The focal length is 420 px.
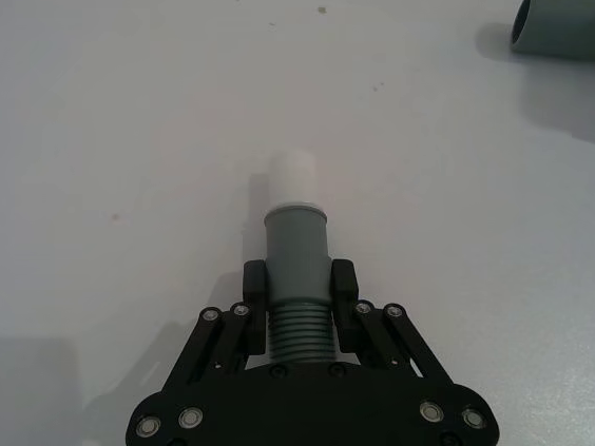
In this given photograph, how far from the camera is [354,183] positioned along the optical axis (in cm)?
18.1

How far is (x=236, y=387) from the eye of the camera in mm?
97

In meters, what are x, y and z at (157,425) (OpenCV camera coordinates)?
(-0.030, 0.044, 0.088)

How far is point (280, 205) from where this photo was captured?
159 mm

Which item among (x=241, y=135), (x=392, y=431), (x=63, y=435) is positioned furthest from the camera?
(x=241, y=135)

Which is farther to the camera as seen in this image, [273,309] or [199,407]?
[273,309]

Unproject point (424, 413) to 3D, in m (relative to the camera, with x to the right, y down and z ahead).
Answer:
(0.028, 0.042, 0.091)

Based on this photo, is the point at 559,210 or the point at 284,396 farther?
the point at 559,210

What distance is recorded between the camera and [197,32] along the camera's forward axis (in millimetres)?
209

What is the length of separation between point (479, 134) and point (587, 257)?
7.2 centimetres

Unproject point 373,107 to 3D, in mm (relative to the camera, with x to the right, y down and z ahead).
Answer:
(37, -56, 201)

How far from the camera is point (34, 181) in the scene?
16.4 cm

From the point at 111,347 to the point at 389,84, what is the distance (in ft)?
0.563

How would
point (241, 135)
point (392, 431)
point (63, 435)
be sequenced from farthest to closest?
point (241, 135) > point (63, 435) > point (392, 431)

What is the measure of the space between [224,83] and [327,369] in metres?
0.145

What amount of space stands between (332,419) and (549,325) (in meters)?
0.117

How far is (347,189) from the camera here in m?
0.179

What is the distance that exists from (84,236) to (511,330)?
0.550 ft

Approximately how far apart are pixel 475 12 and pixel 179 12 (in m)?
0.167

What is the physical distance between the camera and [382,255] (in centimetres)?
16.7

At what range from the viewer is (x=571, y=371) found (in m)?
0.157

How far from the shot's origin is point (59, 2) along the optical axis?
8.20 inches

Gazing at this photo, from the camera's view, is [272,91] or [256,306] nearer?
[256,306]
